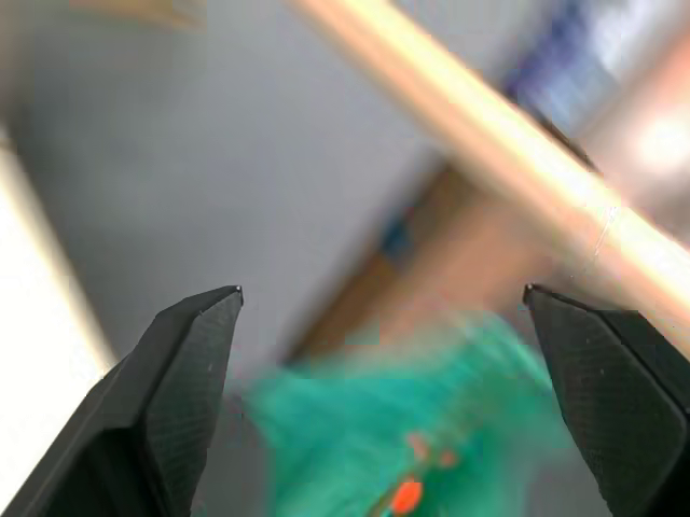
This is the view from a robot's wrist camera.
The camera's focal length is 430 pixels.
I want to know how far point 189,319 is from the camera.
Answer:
0.077 meters.
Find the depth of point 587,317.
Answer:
0.082 meters.
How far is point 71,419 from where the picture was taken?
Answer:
0.063 meters.
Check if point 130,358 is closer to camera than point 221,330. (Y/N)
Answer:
Y.
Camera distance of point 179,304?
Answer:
0.087 meters.
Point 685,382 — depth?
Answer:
0.064 meters.
